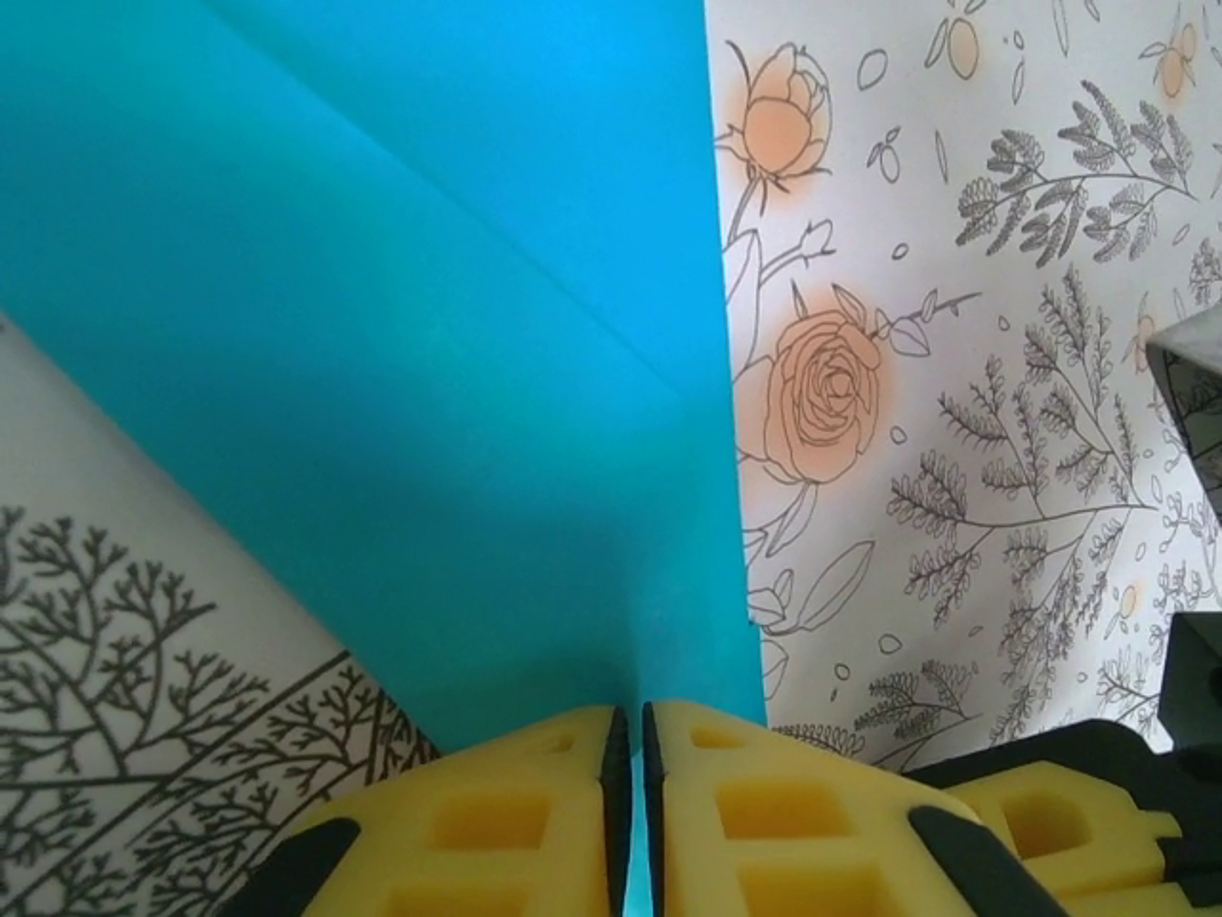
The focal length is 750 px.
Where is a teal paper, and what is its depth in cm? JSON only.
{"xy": [375, 258], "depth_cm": 7.0}
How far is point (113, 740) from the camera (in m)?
0.06
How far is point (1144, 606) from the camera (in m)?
0.20
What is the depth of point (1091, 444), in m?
0.17
